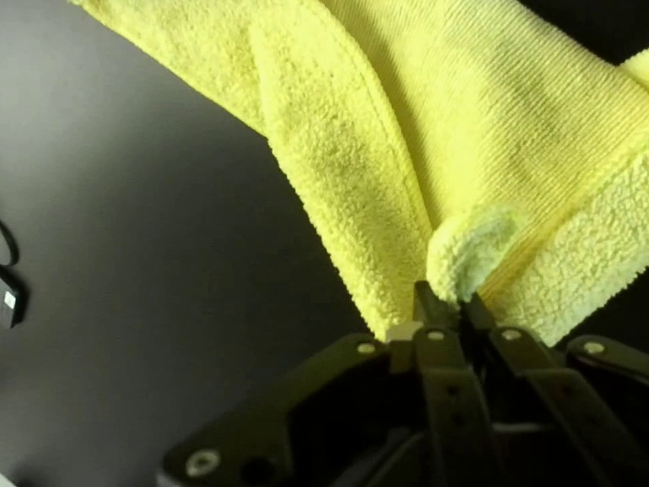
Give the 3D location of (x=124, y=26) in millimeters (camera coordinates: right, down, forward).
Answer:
(-114, -125, 293)

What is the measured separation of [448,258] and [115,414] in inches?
22.09

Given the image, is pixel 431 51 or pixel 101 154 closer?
pixel 431 51

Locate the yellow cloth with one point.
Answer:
(495, 114)

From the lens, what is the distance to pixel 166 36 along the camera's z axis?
0.279 m

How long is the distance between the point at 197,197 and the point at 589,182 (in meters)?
0.253

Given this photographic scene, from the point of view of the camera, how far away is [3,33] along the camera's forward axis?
14.72 inches

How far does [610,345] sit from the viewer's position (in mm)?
116

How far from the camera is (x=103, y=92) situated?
13.70 inches

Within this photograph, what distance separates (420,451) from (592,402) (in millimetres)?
35

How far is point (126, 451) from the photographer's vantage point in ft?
2.117

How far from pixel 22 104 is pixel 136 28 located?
17.2cm

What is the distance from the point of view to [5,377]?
0.745 metres

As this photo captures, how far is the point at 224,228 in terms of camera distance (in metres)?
0.349

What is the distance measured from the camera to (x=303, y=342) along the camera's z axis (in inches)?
14.26

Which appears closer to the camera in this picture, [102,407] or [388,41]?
[388,41]

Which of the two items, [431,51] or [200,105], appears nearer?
[431,51]

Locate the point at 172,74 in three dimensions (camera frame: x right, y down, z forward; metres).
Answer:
(-0.092, -0.102, 0.307)
